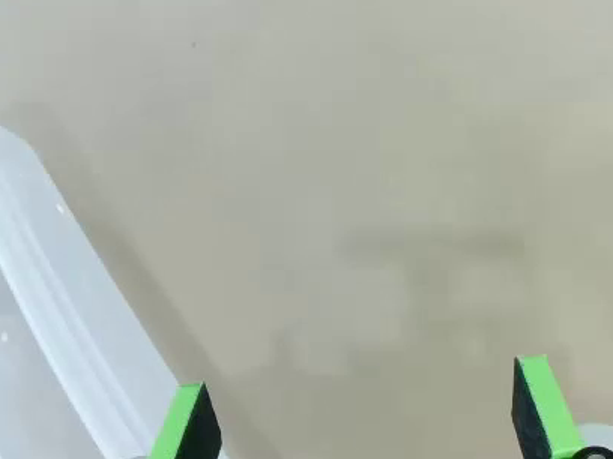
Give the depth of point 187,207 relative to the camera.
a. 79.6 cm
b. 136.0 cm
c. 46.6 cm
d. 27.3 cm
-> d. 27.3 cm
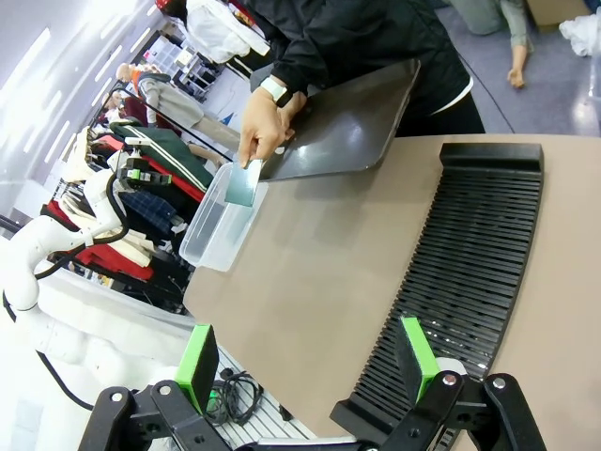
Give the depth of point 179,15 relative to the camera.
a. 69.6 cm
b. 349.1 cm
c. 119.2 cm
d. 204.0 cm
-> d. 204.0 cm
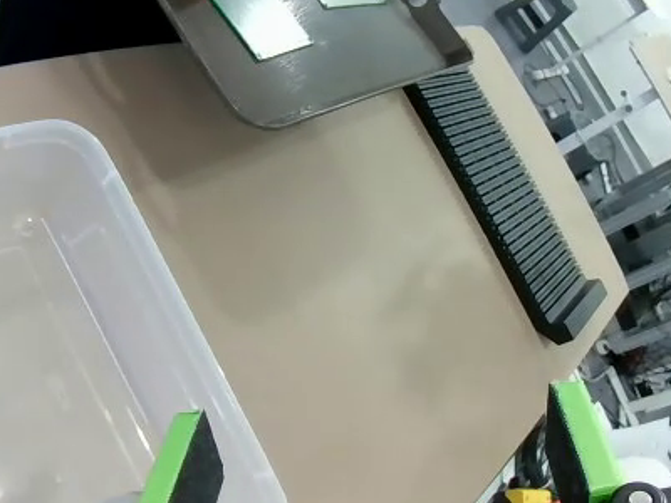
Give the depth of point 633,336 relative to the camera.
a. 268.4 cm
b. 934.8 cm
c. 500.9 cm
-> a. 268.4 cm
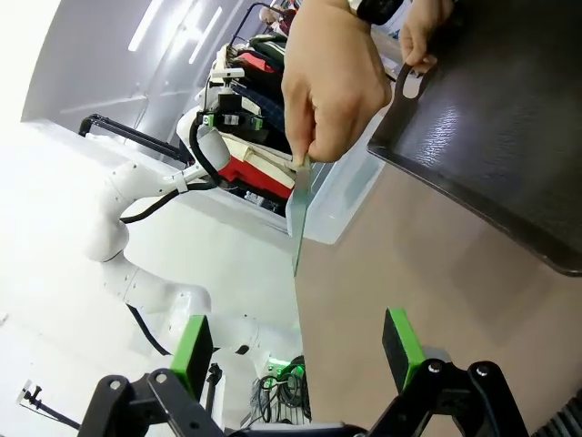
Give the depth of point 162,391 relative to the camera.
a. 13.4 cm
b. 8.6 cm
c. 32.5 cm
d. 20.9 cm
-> b. 8.6 cm
